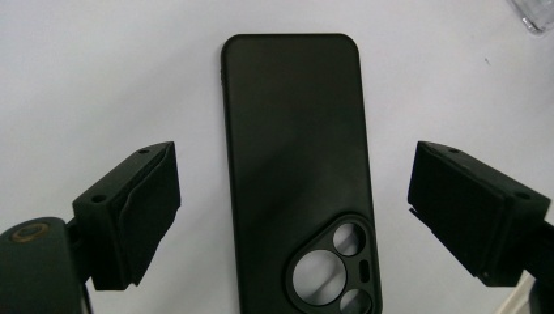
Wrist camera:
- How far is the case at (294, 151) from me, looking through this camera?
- 0.154 meters
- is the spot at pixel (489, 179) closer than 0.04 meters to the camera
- no
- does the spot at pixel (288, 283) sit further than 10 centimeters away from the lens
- yes
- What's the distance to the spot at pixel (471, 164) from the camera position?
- 0.070 meters
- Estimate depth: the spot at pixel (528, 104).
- 0.190 meters
